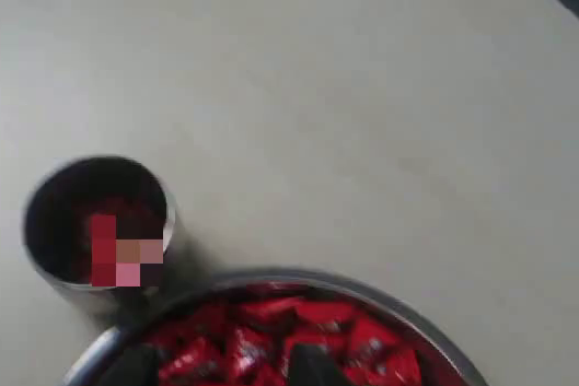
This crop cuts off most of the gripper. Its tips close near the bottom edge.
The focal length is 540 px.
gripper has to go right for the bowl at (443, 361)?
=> yes
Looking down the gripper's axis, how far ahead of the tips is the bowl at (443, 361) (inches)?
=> 5.1
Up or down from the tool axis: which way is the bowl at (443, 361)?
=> down
